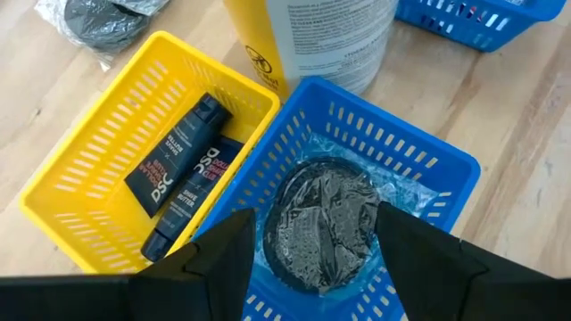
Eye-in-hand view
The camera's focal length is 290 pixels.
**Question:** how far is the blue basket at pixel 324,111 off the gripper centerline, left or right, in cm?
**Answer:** right: 1.4

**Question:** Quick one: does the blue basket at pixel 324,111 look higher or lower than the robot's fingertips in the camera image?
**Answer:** Higher.

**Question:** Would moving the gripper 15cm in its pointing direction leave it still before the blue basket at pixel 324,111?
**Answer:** Nope.

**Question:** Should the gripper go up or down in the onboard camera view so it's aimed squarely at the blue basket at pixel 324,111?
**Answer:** up

